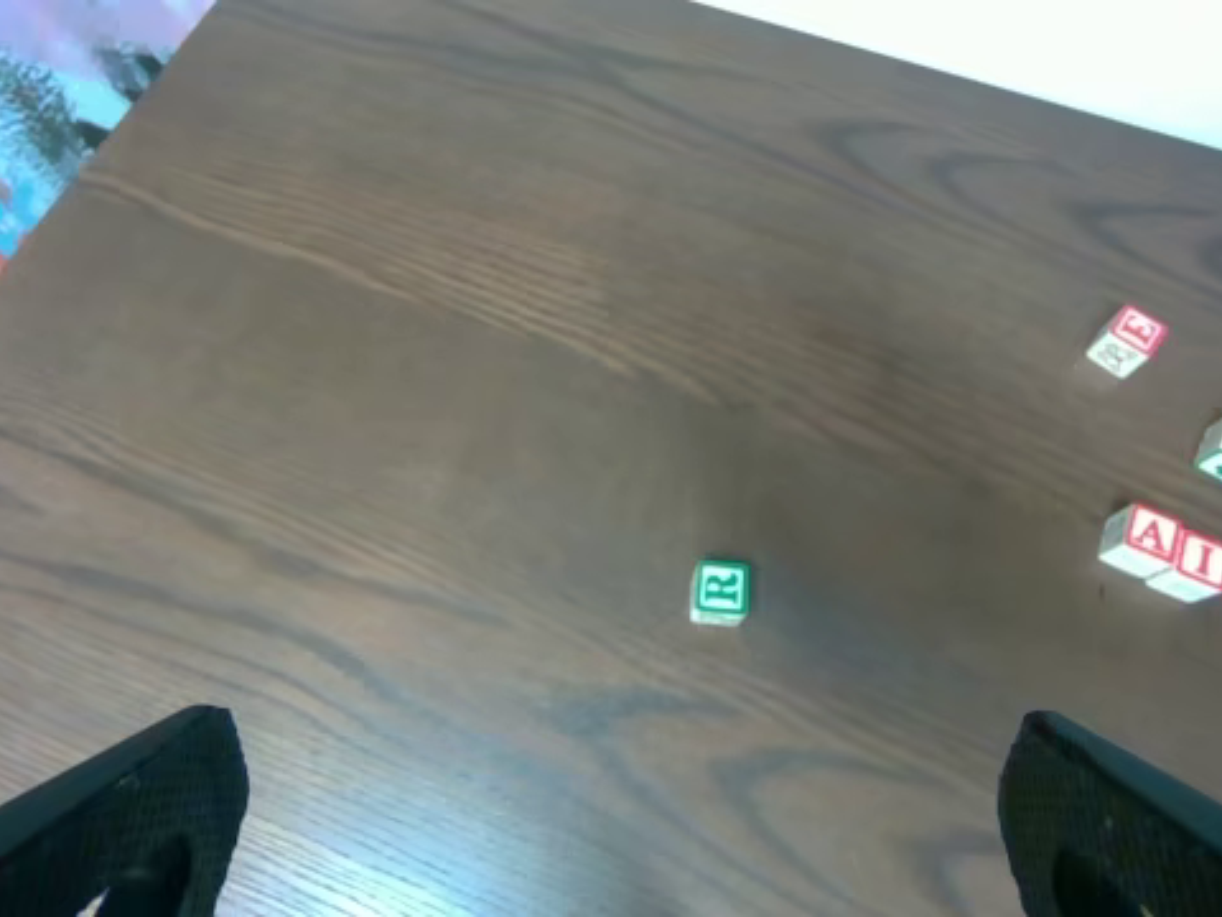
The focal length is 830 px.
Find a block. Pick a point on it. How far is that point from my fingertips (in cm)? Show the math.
Where the fingertips would meet: pixel (606, 751), depth ≈ 9.5 cm
Block: pixel (1144, 531), depth ≈ 48.2 cm
Forward = object depth − fingertip depth = 48.2 − 9.5 = 38.7 cm
Right of the fingertips ≈ 31.2 cm
Down from the fingertips ≈ 0.9 cm
Total distance = √(forward² + right² + down²) = √(38.7² + 31.2² + 0.9²) = 49.7 cm
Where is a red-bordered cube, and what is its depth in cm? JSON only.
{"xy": [1131, 334], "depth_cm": 53.3}
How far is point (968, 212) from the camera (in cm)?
60.6
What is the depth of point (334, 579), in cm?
50.1
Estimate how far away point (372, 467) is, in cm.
52.9
